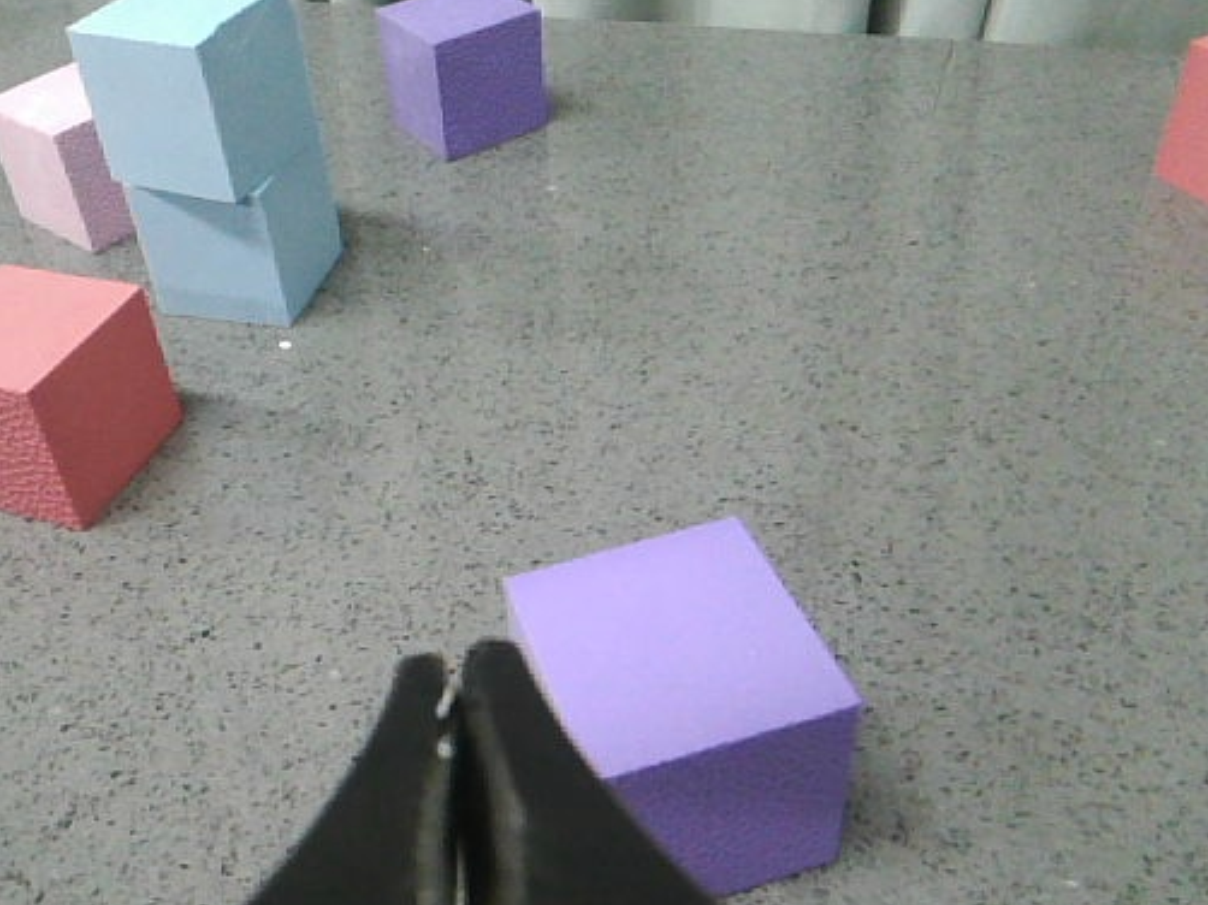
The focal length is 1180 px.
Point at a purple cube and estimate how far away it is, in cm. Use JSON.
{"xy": [684, 672], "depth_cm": 25.8}
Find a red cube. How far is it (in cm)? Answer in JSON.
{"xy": [37, 395], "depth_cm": 36.9}
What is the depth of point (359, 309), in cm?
49.0
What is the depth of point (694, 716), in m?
0.249
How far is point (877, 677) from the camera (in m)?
0.325
